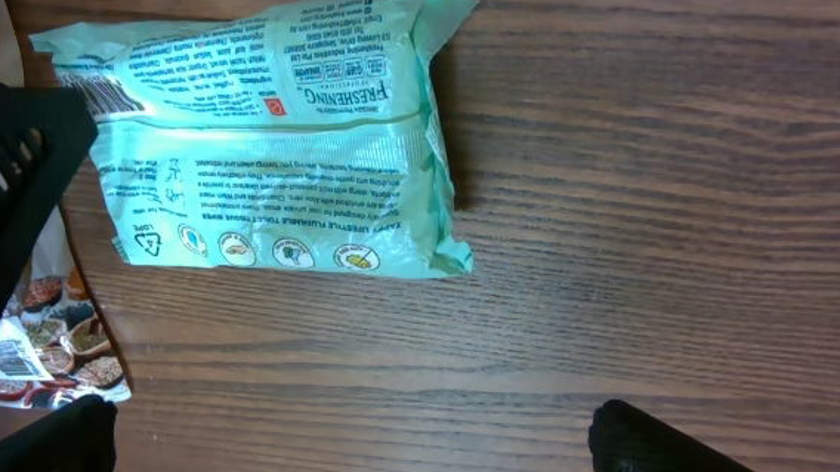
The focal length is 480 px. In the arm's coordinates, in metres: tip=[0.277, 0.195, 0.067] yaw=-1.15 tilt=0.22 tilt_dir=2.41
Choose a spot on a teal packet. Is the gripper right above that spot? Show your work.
Teal packet: pixel (271, 154)
Spot straight below the gripper: (409, 244)
Gap right in the picture ≈ -0.036 m
Gap up in the picture ≈ 0.036 m
Picture right, in the arm's axes = (cos(yaw), sin(yaw)) = (cos(-1.15), sin(-1.15)) = (0.408, -0.913)
Picture up, in the arm's axes = (-sin(yaw), cos(yaw)) = (0.913, 0.408)
Move = gap right × picture right + gap up × picture up = -0.036 × (0.408, -0.913) + 0.036 × (0.913, 0.408) = (0.018, 0.048) m
Goal = tip + move = (0.277, 0.195) + (0.018, 0.048) = (0.295, 0.243) m
Length of the move = √(0.018² + 0.048²) = 0.051 m
Lined up (within 0.02 m)? 0.051 ≥ 0.02, so no
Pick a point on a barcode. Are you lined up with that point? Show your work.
Barcode: pixel (104, 92)
Spot straight below the gripper: (409, 244)
Gap right in the picture ≈ -0.089 m
Gap up in the picture ≈ 0.048 m
Picture right, in the arm's axes = (cos(yaw), sin(yaw)) = (cos(-1.15), sin(-1.15)) = (0.408, -0.913)
Picture up, in the arm's axes = (-sin(yaw), cos(yaw)) = (0.913, 0.408)
Move = gap right × picture right + gap up × picture up = -0.089 × (0.408, -0.913) + 0.048 × (0.913, 0.408) = (0.008, 0.101) m
Goal = tip + move = (0.277, 0.195) + (0.008, 0.101) = (0.285, 0.296) m
Length of the move = √(0.008² + 0.101²) = 0.101 m
Lined up (within 0.02 m)? 0.101 ≥ 0.02, so no
